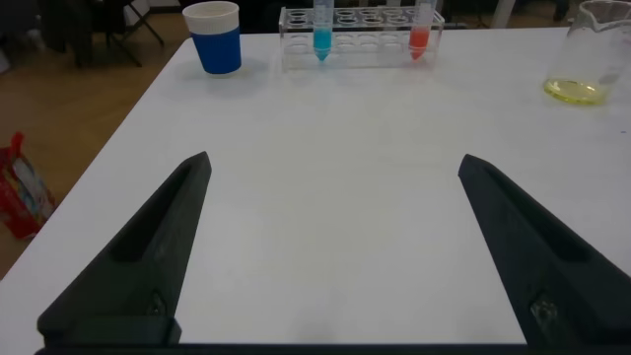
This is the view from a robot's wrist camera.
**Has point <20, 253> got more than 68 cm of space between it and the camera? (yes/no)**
yes

